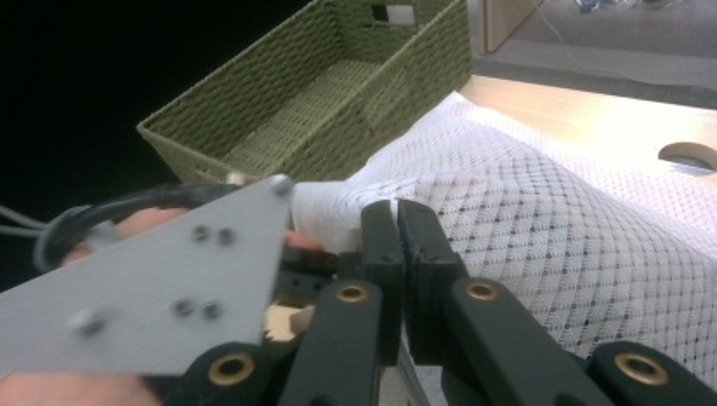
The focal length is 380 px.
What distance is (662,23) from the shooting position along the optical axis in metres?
1.482

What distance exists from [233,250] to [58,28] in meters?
0.673

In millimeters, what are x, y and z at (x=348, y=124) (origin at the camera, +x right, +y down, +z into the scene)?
(-11, -81, 387)

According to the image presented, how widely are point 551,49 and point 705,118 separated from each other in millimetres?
1362

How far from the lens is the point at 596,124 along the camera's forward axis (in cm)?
42.7

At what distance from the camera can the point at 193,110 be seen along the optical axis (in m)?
0.510

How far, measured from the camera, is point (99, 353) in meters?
0.087

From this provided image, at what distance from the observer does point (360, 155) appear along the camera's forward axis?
413mm

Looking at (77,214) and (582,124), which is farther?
(582,124)

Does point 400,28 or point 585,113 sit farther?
point 400,28

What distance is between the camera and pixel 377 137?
1.401 feet

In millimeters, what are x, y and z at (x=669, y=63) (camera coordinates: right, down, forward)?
(1100, -495, 1329)

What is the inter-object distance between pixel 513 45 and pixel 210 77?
1.520 meters

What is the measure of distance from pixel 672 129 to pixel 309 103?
0.470m

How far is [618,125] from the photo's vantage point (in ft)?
1.367

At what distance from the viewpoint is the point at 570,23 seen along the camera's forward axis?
1.648 metres

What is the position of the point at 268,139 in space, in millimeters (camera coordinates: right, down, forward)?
(-137, -96, 573)

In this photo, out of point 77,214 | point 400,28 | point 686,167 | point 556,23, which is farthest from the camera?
point 556,23

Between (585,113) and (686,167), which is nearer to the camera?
(686,167)

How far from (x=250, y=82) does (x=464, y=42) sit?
31.0 centimetres

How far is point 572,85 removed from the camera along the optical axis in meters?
1.383

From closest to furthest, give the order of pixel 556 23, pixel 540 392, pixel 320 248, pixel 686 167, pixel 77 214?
1. pixel 540 392
2. pixel 77 214
3. pixel 320 248
4. pixel 686 167
5. pixel 556 23

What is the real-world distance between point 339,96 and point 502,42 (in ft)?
4.525
